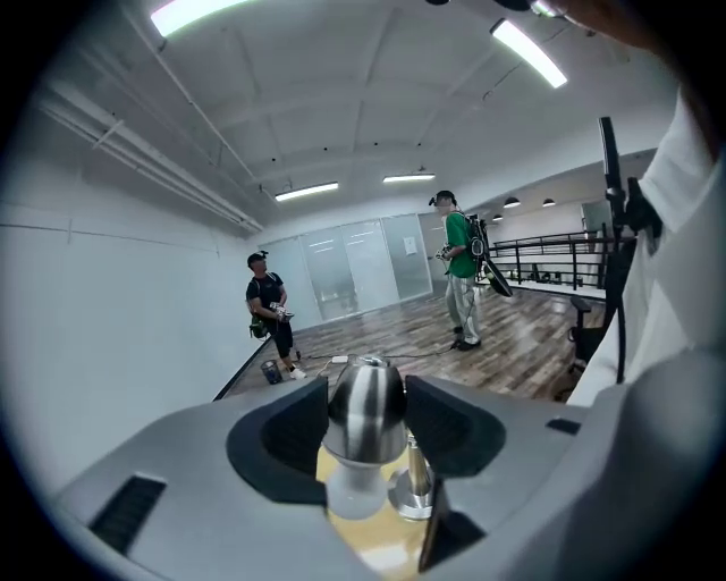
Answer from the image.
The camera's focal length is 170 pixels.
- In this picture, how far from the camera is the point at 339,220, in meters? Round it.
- About 4.45 m
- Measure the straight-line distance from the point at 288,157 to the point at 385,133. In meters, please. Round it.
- About 2.15 m
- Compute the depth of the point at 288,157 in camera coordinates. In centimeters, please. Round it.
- About 296 cm
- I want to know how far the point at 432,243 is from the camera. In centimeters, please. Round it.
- About 496 cm
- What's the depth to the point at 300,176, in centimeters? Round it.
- About 359 cm
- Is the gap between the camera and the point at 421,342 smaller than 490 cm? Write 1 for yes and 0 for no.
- 1
